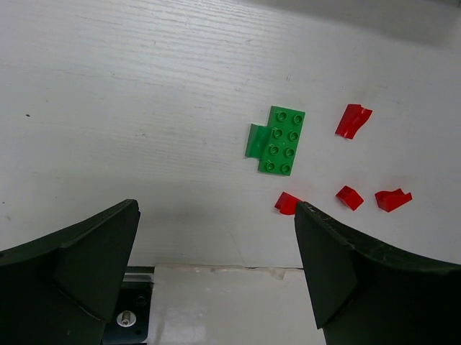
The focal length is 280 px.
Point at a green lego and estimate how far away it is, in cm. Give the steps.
Location: (272, 144)
Edge pixels: (266, 173), (280, 108)
Apparent size = sqrt((280 - 266)^2 + (173 - 108)^2) = 66 px
True size: about 6.2 cm
Distance = focal length * true size / apparent size = 280 * 6.2 / 66 = 26.3 cm
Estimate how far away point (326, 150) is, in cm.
29.1
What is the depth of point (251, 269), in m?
0.31
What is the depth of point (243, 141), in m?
0.27
